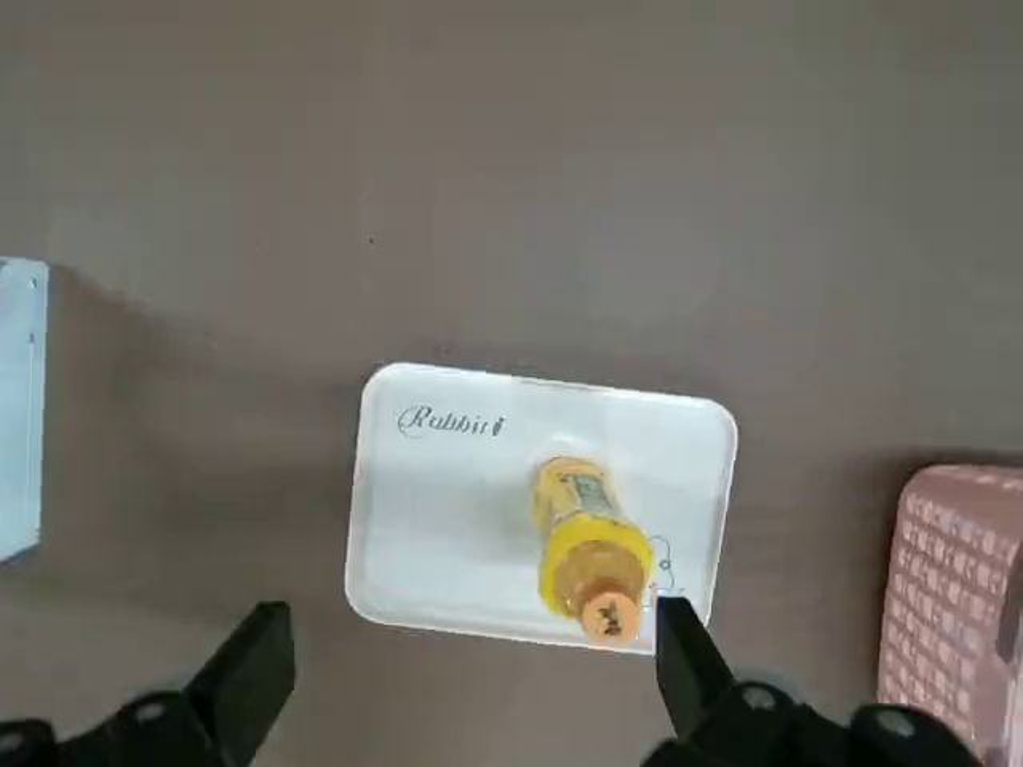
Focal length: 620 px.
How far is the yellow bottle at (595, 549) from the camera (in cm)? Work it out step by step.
Actual size ≈ 6.0 cm
Edge pixels: (544, 554), (649, 545)
Size in the image = √((649 − 544)² + (554 − 545)²) = 105 px
Depth = focal length × actual size / size in the image = 620 × 6.0 / 105 = 35.4 cm
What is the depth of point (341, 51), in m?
0.484
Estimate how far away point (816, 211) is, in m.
0.495
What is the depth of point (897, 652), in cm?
49.2
